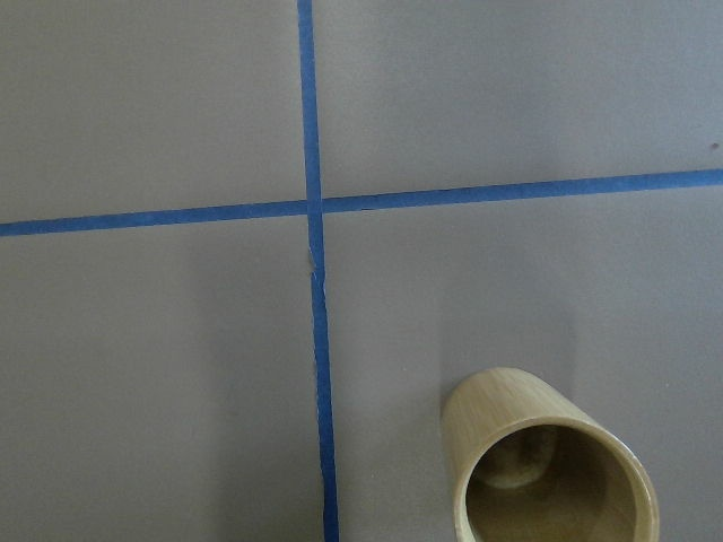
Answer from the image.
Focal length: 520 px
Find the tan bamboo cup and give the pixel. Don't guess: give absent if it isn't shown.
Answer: 548,475
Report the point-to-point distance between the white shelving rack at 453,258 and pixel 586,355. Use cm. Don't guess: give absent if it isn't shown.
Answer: absent
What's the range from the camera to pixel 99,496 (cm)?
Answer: 36.8
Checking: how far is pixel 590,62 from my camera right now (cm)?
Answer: 34.3
